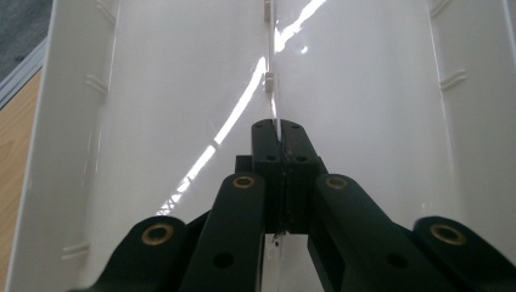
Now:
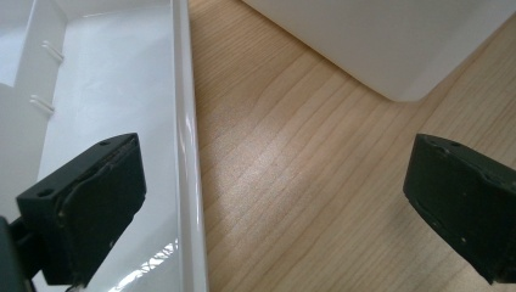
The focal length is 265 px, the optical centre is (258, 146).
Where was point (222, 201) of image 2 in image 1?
out of view
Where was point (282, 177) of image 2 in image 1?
out of view
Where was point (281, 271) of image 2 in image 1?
out of view
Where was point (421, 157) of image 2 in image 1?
on the gripper
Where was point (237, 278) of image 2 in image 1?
out of view
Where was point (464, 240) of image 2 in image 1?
on the gripper
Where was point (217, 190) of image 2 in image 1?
out of view
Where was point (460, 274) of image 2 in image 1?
out of view
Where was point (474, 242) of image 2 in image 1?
on the gripper
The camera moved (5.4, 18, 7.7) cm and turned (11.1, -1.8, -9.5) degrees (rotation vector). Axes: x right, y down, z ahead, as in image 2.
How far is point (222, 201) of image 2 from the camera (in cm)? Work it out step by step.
Same point in image 1: out of view, so can't triangulate
Depth ≈ 12.7 cm
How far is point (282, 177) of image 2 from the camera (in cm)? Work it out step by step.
Same point in image 1: out of view, so can't triangulate
Depth ≈ 13.0 cm
